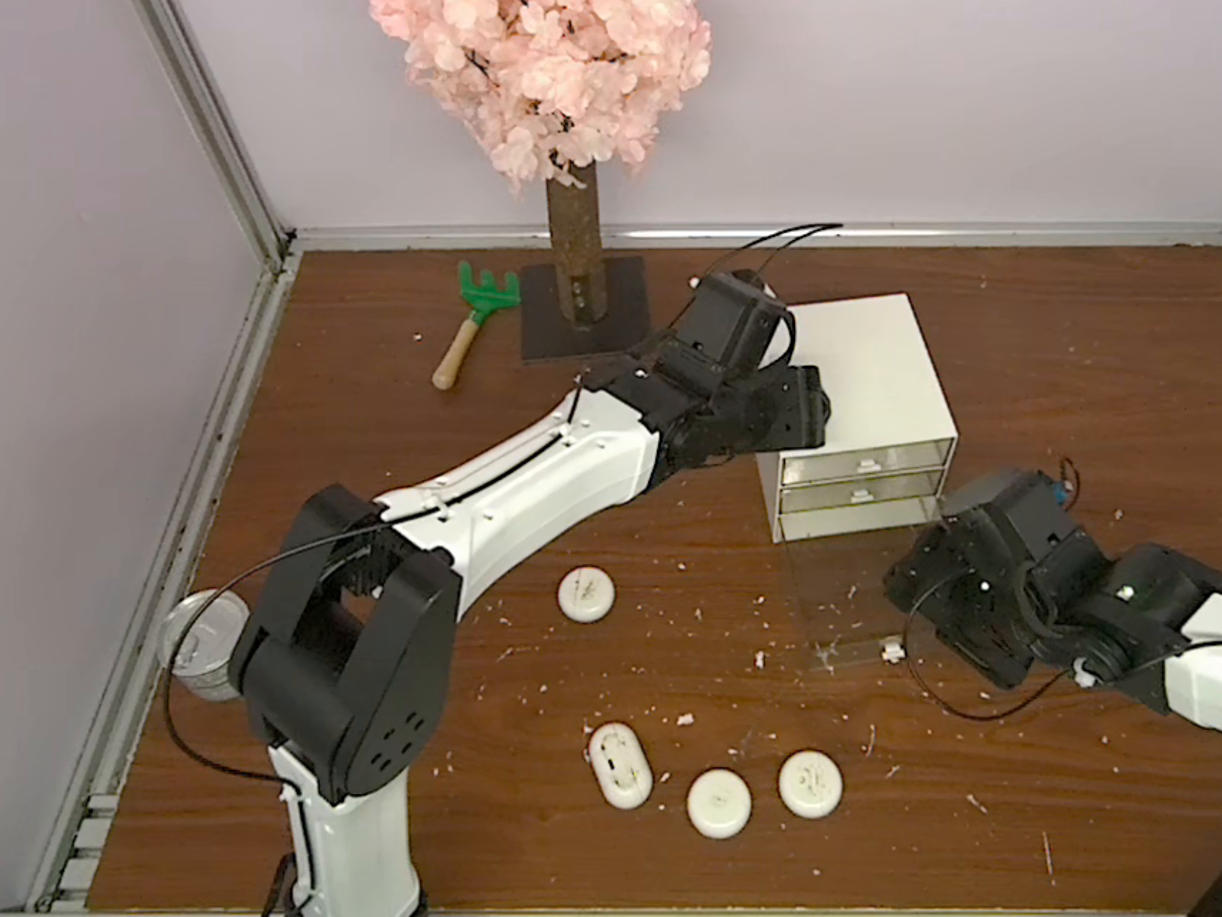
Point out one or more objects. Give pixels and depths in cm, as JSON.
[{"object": "white round earphone case bottom", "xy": [720, 802], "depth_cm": 81.2}, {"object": "green toy rake", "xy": [483, 297], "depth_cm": 118.6}, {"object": "white round earphone case", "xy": [811, 777], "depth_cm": 82.0}, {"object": "white oval earphone case", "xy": [623, 764], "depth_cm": 83.0}]
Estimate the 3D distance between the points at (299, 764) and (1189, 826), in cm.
69.6
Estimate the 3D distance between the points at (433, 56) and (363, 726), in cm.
51.9
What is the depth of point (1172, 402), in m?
1.086
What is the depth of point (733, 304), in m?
0.698
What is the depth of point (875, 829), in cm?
81.9
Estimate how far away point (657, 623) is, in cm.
93.0
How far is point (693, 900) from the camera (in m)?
0.789
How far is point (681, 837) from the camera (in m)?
0.814
